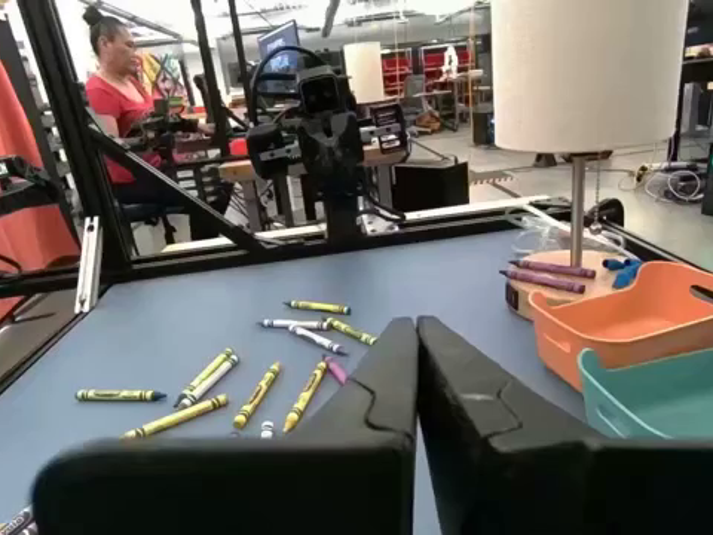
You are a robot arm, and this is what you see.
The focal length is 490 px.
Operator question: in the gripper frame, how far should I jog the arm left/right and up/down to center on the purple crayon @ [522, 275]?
right by 14.7 centimeters, down by 12.7 centimeters
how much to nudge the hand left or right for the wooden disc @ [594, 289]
right by 20.3 centimeters
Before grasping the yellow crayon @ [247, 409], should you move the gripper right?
no
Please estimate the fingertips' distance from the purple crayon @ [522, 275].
41.3 centimeters
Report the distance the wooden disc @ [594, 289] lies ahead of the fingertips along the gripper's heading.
32.2 centimeters
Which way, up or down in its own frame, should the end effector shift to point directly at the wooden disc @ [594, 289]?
down
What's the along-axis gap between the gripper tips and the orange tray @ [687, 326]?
19.4 centimeters
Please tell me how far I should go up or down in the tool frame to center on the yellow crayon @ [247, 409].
down by 18.8 centimeters
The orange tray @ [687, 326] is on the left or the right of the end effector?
right
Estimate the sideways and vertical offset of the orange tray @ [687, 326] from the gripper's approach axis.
right by 20.5 centimeters, down by 9.6 centimeters
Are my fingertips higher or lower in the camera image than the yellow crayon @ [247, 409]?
higher
